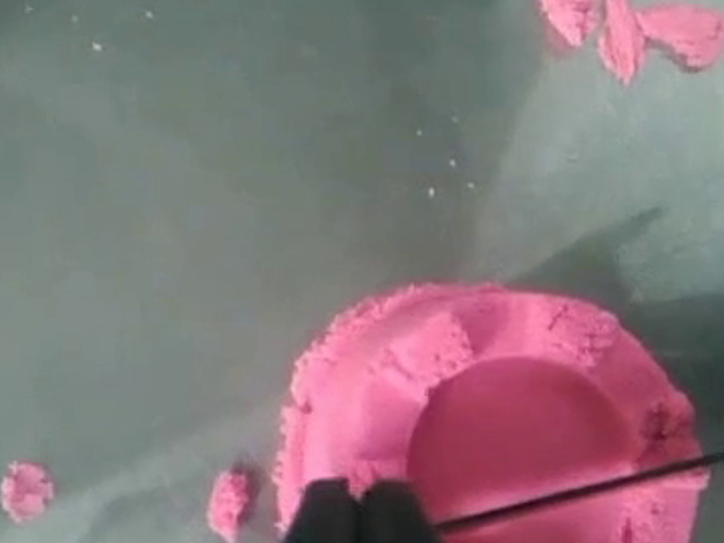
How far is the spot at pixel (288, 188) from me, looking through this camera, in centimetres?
It's roughly 20.3 cm from the lens.
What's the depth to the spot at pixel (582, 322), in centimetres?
The camera is 16.8 cm from the spot at pixel (582, 322).
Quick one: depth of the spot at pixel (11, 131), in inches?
The camera is 7.6 in from the spot at pixel (11, 131).
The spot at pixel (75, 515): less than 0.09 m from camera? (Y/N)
N
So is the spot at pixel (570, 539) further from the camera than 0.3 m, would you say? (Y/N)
N
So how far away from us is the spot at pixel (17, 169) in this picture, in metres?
About 0.193 m.
